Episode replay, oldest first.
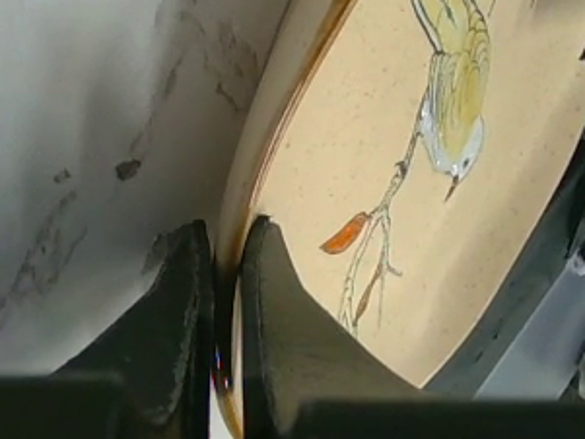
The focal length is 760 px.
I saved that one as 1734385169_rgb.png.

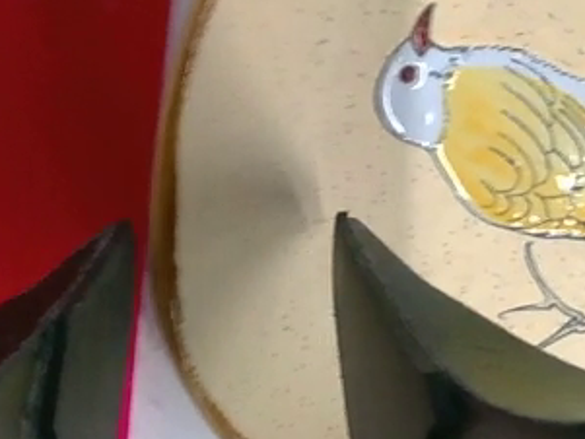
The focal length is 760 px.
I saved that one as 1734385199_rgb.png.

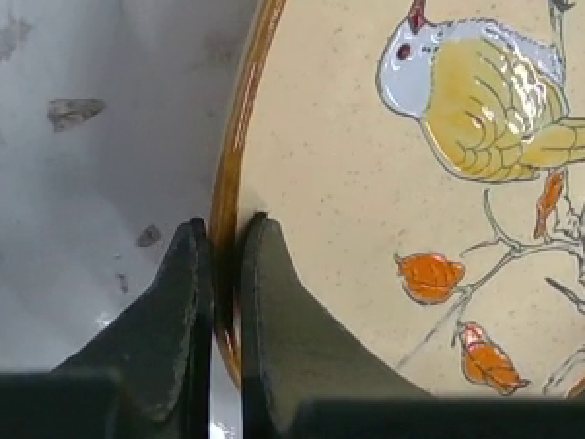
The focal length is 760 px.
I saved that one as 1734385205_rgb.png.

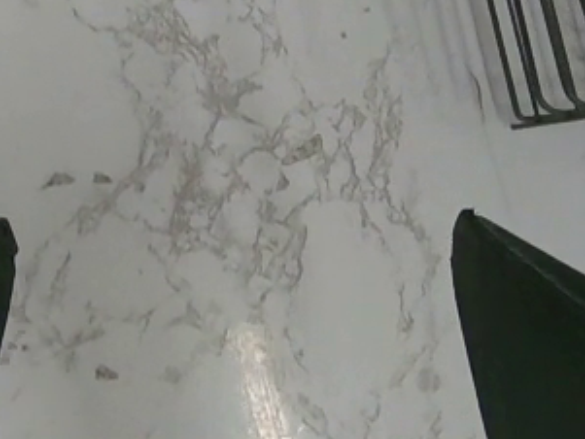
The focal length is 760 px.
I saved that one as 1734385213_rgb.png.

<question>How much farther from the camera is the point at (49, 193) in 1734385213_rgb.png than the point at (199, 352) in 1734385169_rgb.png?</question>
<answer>265mm</answer>
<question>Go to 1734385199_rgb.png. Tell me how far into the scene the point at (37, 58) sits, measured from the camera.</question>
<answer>138mm</answer>
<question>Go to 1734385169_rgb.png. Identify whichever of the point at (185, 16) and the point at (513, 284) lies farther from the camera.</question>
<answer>the point at (513, 284)</answer>
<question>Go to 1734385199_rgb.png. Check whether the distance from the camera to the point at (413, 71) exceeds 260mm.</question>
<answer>no</answer>
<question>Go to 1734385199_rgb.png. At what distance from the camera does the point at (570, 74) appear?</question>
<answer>166mm</answer>
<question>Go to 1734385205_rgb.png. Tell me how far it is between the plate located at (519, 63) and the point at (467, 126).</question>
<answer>20mm</answer>
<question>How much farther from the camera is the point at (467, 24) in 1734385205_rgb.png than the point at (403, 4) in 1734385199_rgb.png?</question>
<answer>24mm</answer>
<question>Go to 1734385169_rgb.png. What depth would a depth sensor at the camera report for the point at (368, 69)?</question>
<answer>174mm</answer>
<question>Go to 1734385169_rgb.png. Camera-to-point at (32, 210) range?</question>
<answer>115mm</answer>
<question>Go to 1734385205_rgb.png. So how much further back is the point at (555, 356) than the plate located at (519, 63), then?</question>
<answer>56mm</answer>
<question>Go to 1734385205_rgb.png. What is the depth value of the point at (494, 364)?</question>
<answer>230mm</answer>
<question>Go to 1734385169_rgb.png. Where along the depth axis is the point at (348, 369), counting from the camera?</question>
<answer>82mm</answer>
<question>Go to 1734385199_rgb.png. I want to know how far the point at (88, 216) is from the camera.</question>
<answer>153mm</answer>
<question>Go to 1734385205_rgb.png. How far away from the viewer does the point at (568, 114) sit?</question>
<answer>206mm</answer>
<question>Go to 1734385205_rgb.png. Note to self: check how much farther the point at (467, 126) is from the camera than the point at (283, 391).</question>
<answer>115mm</answer>
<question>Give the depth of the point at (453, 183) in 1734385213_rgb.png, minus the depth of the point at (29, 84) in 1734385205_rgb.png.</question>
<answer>301mm</answer>
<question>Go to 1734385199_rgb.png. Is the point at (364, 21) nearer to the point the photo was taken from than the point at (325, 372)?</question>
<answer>yes</answer>
